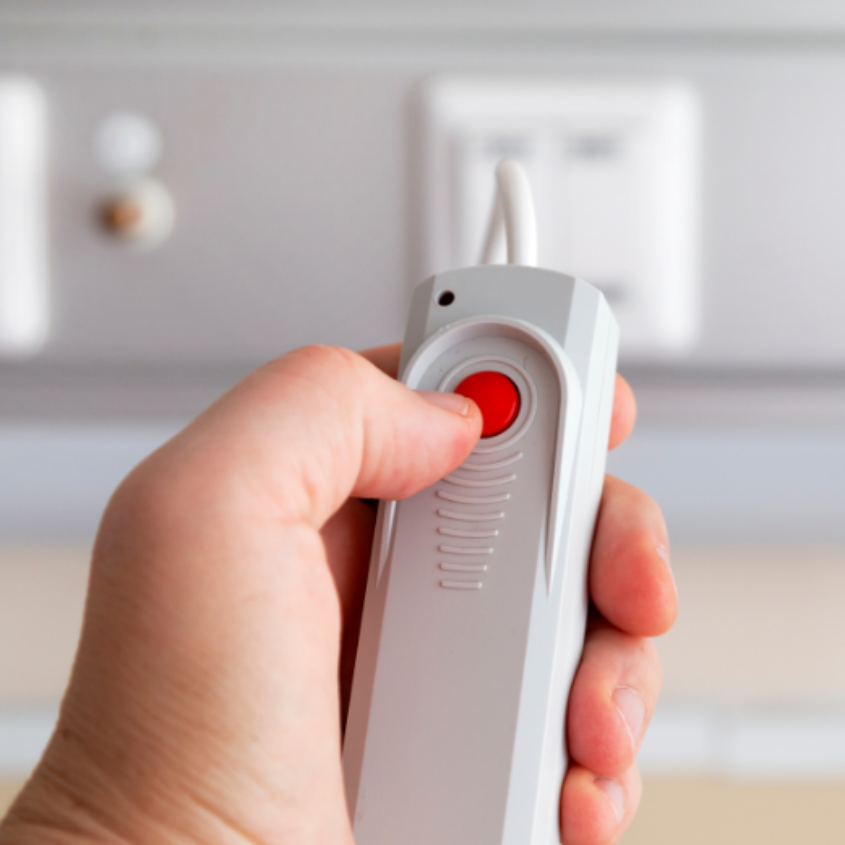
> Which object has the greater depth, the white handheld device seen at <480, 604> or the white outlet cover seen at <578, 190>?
white outlet cover
